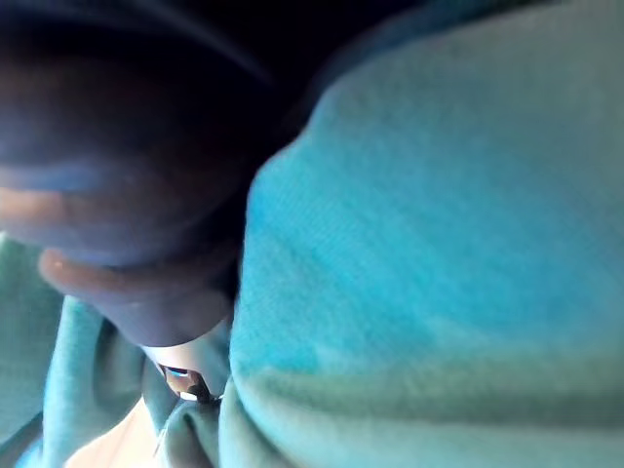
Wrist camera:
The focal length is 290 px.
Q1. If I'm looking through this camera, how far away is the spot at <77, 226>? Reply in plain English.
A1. It's roughly 4.8 cm from the lens.

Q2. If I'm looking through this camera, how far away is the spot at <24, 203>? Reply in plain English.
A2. It's roughly 4.6 cm from the lens.

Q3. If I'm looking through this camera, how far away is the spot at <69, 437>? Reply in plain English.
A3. It's roughly 9.1 cm from the lens.

